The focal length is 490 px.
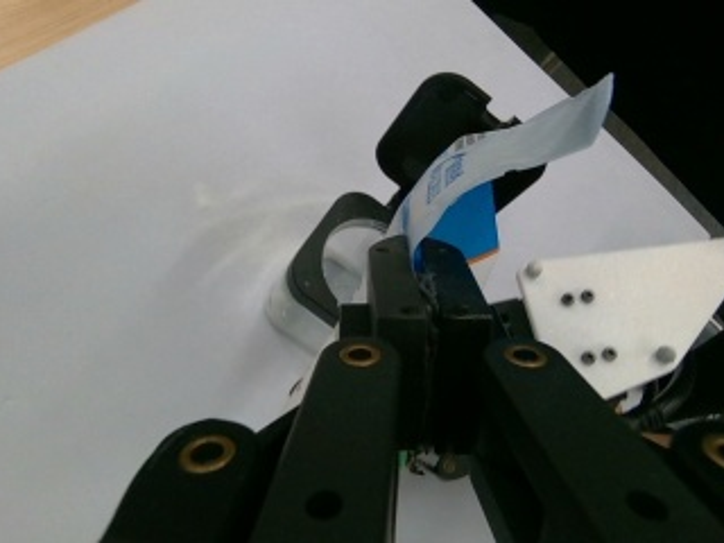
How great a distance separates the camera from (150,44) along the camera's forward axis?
0.356 m

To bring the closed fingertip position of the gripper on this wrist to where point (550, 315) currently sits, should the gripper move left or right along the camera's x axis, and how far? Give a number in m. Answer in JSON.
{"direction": "right", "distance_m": 0.056}

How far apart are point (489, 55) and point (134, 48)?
329 mm

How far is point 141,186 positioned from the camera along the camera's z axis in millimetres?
319

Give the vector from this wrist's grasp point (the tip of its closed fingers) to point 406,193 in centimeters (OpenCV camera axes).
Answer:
(1.5, -5.1, 16.6)

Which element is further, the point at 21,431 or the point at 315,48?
the point at 315,48

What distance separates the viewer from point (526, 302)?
176 millimetres

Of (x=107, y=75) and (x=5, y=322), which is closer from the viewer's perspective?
(x=5, y=322)

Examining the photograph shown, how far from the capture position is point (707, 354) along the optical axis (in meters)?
0.479

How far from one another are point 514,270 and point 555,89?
0.228 meters

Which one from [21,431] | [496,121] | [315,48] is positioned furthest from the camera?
[315,48]

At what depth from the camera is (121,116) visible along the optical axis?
1.081 feet

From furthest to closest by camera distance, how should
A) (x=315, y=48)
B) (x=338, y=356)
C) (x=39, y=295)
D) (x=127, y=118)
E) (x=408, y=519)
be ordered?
(x=315, y=48), (x=127, y=118), (x=408, y=519), (x=39, y=295), (x=338, y=356)

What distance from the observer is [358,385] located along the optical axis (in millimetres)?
69

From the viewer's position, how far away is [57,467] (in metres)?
0.253

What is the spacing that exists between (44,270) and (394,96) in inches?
11.76

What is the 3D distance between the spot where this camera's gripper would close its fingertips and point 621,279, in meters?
0.101

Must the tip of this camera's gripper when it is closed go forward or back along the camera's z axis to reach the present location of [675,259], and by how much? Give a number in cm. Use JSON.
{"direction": "forward", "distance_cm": 6.1}

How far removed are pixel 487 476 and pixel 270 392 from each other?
0.802 ft

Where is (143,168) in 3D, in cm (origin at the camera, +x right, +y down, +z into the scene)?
(-14.5, -6.8, 32.3)

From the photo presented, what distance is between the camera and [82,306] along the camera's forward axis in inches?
11.12

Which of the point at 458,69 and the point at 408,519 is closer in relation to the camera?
the point at 408,519

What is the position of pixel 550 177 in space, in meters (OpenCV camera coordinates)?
(0.177, -0.088, 0.460)

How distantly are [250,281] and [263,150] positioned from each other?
0.103 meters

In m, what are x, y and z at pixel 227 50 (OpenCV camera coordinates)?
(-0.105, -0.172, 0.378)

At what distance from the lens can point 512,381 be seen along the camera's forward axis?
0.069 m

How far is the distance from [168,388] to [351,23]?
343 millimetres
